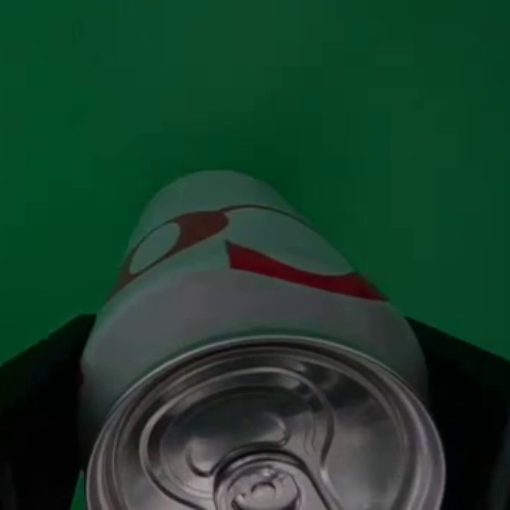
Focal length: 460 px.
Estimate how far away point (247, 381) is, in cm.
7.3
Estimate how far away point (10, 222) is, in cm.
22.8
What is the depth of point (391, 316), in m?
0.080
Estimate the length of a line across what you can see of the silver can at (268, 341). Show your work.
Real span ≈ 5.7 cm
Opposite edges: (89, 341), (415, 341)
Span in the image = 415 - 89 = 326 px
